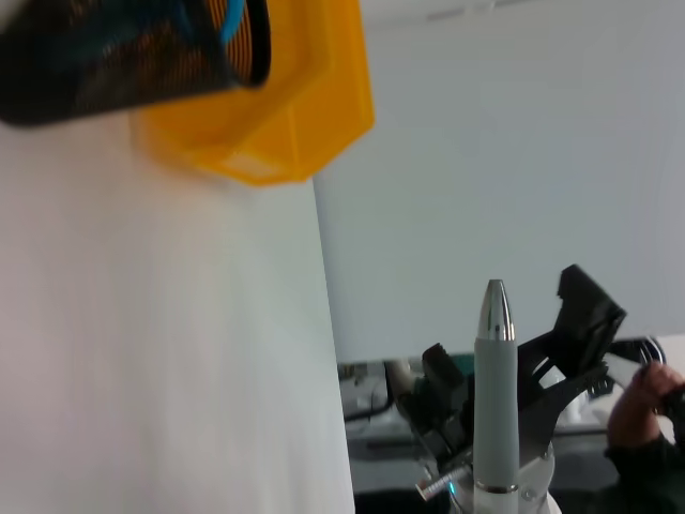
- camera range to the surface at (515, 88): 74.8cm
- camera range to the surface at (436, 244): 77.7cm
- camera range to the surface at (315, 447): 63.9cm
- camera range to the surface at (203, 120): 36.2cm
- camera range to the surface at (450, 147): 76.8cm
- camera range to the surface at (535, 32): 74.0cm
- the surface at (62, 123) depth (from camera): 31.0cm
